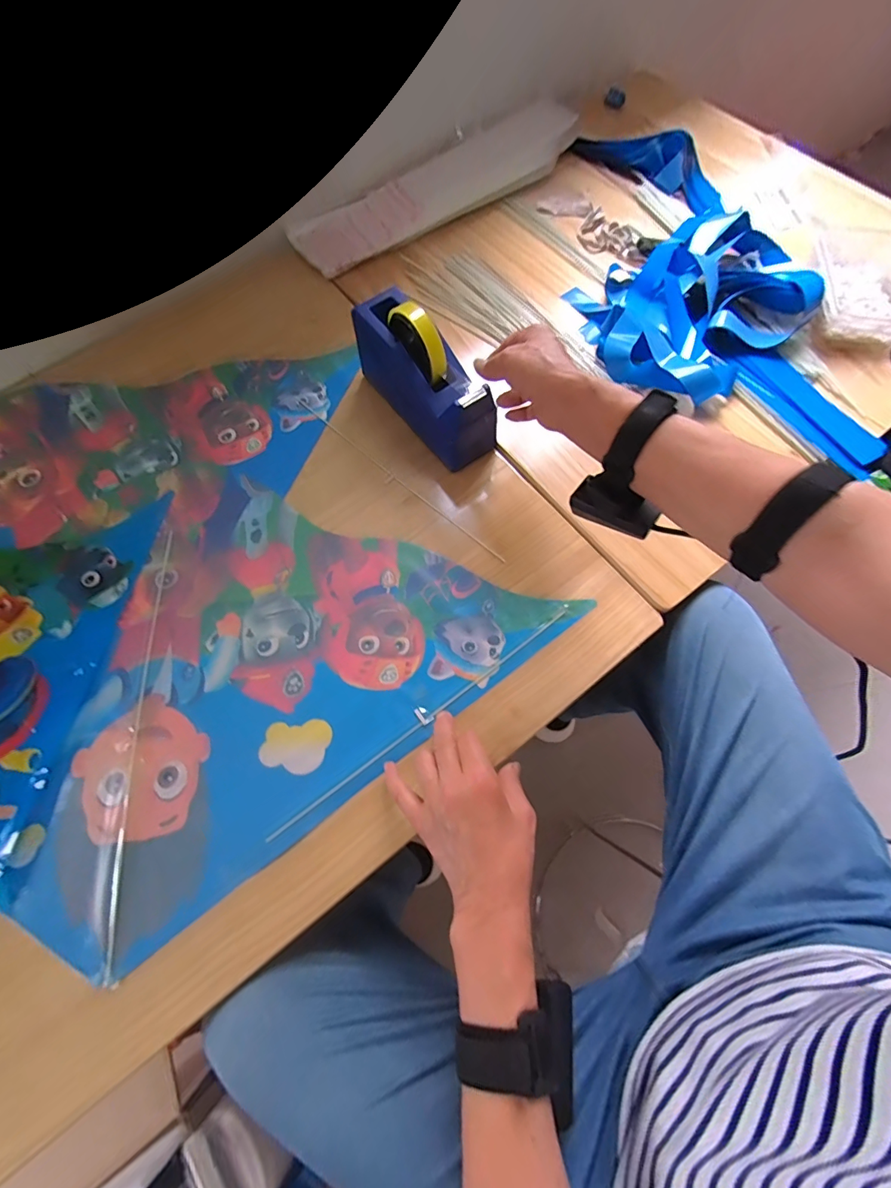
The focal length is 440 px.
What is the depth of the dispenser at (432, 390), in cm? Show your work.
Edges: (360, 303), (487, 454)
True size ≈ 22.8 cm
Size in the image = √((487 − 360)² + (454 − 303)²) = 197 px
Distance = focal length × true size / size in the image = 440 × 22.8 / 197 = 50.9 cm
